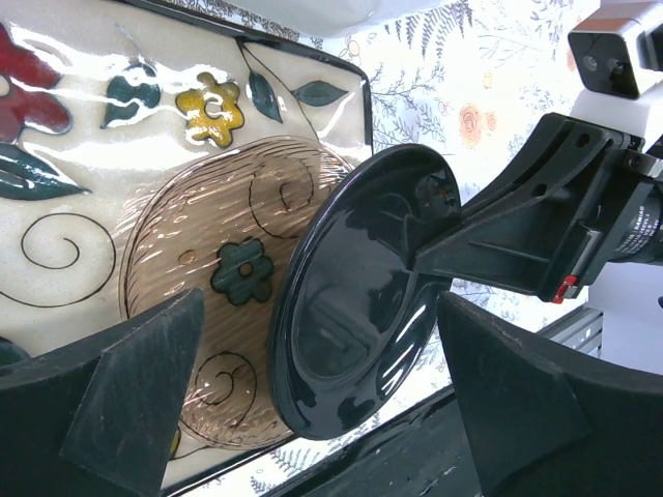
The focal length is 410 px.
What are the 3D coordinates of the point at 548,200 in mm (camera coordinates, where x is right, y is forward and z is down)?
(127, 228, -29)

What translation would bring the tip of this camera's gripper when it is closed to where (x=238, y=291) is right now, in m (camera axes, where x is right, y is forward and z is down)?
(-0.042, 0.058, 0.002)

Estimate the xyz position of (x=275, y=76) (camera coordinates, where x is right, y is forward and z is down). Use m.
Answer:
(-0.025, 0.207, -0.090)

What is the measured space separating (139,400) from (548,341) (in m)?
0.100

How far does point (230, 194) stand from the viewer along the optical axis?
0.201m

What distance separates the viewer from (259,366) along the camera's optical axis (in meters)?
0.218

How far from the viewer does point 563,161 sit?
22.1 centimetres

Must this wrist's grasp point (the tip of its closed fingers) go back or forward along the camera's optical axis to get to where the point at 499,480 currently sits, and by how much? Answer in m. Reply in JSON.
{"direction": "back", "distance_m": 0.051}

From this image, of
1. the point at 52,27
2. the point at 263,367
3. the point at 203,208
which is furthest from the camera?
the point at 263,367

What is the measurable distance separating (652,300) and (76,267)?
765 mm

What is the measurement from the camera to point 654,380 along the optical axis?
7.2cm

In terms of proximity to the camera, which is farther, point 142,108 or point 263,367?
point 263,367

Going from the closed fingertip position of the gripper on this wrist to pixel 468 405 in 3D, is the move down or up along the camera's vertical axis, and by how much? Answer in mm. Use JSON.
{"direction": "down", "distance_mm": 27}

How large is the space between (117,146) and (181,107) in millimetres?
34

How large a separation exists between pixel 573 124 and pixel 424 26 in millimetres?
146

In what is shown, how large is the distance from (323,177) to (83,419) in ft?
0.607

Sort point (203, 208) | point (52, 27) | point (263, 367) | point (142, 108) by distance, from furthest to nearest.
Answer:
point (263, 367)
point (203, 208)
point (142, 108)
point (52, 27)

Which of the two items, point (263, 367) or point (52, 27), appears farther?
point (263, 367)

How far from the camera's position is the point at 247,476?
23.0 centimetres

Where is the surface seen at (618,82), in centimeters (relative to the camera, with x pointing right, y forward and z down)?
(16.4, 22.3, -9.5)

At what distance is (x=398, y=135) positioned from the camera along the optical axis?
0.983ft

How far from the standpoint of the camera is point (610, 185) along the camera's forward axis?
22.0cm

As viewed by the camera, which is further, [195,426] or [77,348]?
[195,426]

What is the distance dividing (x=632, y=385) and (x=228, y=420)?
0.590ft

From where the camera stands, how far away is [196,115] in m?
0.186

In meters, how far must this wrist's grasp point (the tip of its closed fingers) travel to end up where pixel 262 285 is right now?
0.074

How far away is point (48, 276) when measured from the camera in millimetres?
151
